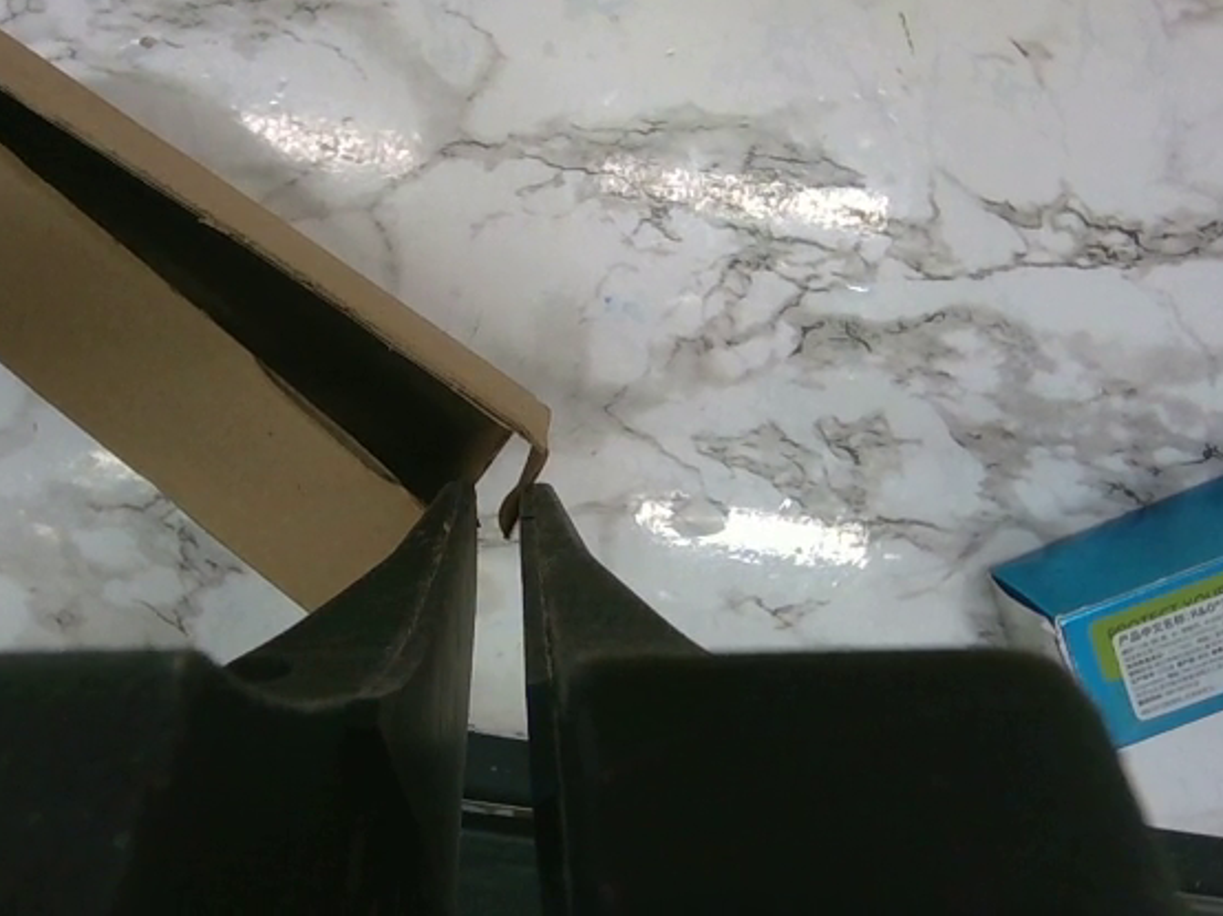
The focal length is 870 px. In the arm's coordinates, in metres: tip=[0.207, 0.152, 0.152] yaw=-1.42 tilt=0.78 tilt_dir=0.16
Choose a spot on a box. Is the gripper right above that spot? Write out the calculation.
Box: at (1129, 601)
Spot straight below the gripper: (518, 411)
Error right in the picture ≈ 0.183 m
Error up in the picture ≈ -0.055 m
Picture right, in the arm's axes = (cos(yaw), sin(yaw)) = (cos(-1.42), sin(-1.42)) = (0.150, -0.989)
Picture up, in the arm's axes = (-sin(yaw), cos(yaw)) = (0.989, 0.150)
Move = error right × picture right + error up × picture up = 0.183 × (0.150, -0.989) + (-0.055) × (0.989, 0.150) = (-0.027, -0.189) m
New position = tip + move = (0.207, 0.152) + (-0.027, -0.189) = (0.180, -0.037) m
Distance to move = √((-0.027)² + (-0.189)²) = 0.191 m
Lined up (within 0.02 m)? 0.191 ≥ 0.02, so no
